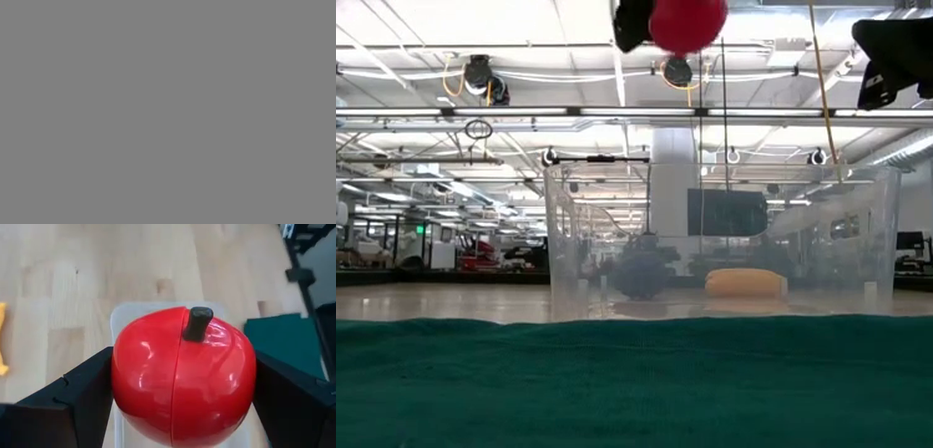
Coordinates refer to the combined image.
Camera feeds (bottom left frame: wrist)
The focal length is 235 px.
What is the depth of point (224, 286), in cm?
39.9
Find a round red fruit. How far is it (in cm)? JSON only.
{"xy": [179, 376], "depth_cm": 7.5}
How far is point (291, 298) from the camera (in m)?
0.412
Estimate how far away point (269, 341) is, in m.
0.355
